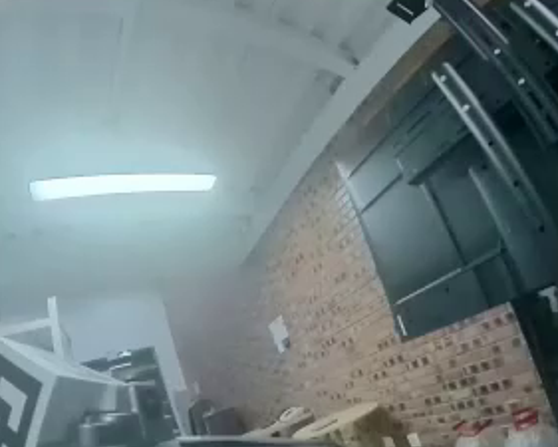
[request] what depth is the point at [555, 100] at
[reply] 0.40m
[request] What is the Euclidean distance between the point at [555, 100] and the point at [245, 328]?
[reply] 3.19m
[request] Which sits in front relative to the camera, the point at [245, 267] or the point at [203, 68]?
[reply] the point at [203, 68]
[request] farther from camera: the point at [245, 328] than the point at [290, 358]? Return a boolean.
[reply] true
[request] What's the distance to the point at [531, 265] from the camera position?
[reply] 0.46m
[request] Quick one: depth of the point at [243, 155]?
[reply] 2.61m
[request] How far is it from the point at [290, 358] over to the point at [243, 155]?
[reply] 1.74m
